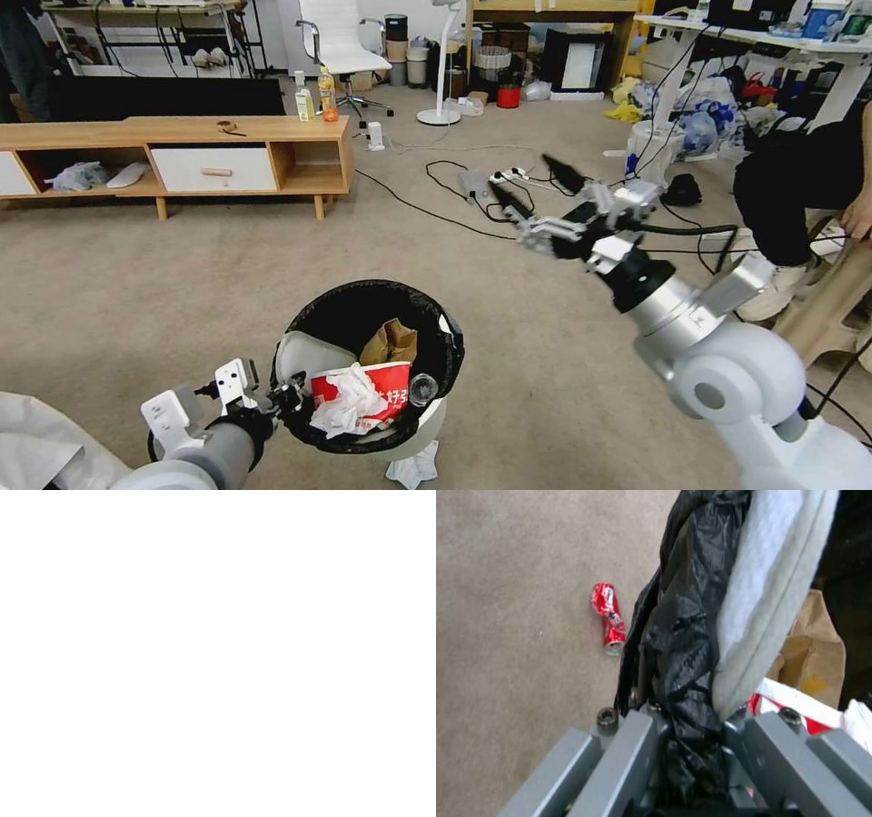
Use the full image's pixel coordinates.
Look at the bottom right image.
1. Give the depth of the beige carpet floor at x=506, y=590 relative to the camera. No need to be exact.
53 cm
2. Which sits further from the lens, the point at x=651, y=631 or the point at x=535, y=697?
The point at x=535, y=697
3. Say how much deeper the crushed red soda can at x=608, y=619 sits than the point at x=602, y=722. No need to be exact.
48 cm
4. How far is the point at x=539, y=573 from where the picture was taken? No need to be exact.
59 cm
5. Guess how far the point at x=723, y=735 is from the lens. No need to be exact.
10 cm
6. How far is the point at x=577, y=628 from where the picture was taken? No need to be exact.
60 cm
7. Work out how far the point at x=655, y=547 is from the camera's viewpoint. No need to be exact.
87 cm
